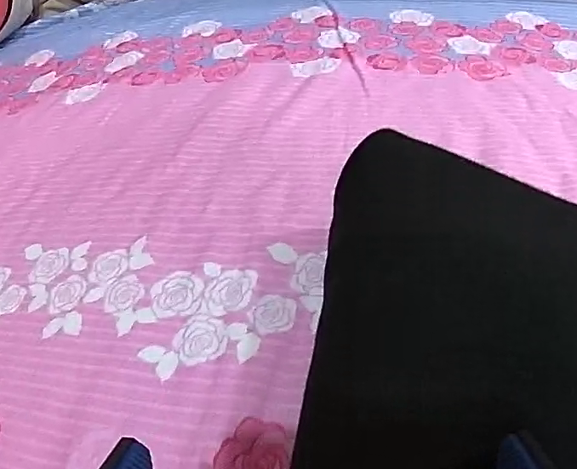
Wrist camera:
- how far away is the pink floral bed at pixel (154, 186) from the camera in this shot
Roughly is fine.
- Approx. 29 centimeters
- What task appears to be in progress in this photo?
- Possibly handling an item on a bed
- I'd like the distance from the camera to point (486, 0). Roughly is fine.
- Approx. 44 centimeters
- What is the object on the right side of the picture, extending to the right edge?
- It is a plain black, flat item with a rounded corner, and its exact identity is unclear.
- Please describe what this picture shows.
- The picture shows a black object with a rounded corner lying over pink, striped fabric decorated with white and red roses, with a blue area at the top and dark blue tips at the bottom edge.
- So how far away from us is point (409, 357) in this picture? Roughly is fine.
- Approx. 14 centimeters
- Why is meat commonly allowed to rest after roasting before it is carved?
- Resting helps the meat retain its juices when it is carved.
